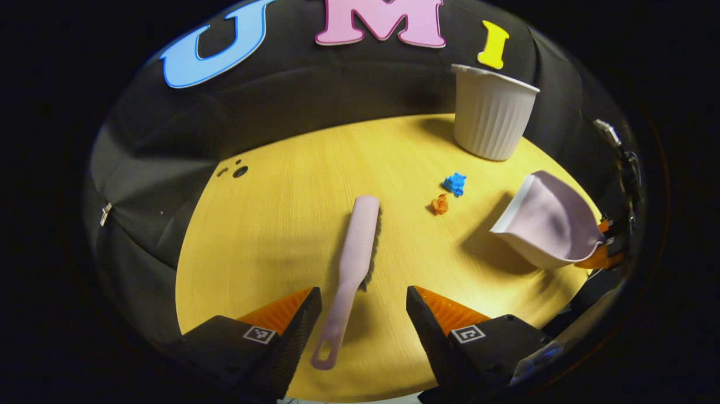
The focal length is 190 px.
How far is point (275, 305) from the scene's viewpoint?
0.328 feet

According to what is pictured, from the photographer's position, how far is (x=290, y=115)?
426mm

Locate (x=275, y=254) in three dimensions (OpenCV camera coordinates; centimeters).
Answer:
(-13.0, 9.1, 25.6)

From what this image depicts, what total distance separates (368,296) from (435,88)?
60.3 cm

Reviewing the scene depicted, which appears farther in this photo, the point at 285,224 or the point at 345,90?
the point at 345,90

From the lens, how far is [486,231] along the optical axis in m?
0.239

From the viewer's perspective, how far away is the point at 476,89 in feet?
0.856

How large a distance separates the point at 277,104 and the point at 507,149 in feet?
1.877

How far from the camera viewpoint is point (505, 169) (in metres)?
0.323

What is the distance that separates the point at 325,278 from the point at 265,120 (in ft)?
1.500

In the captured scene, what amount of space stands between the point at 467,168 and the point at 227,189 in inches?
21.94

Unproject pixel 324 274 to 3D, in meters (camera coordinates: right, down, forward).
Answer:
(-0.047, 0.110, 0.230)

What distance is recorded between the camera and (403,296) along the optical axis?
0.197m

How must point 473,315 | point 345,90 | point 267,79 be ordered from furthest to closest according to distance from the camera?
point 345,90 > point 267,79 > point 473,315

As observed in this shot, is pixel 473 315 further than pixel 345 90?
No

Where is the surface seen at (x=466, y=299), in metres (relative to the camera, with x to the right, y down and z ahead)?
(0.135, 0.139, 0.176)

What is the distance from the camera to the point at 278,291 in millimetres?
214

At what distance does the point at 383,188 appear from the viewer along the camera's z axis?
0.324 m

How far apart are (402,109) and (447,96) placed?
0.163 meters

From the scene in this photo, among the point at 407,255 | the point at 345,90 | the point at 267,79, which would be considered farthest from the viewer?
the point at 345,90

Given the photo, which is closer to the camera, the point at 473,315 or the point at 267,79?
the point at 473,315

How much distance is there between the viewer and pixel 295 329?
0.076 meters

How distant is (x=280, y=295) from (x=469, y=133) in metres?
0.514
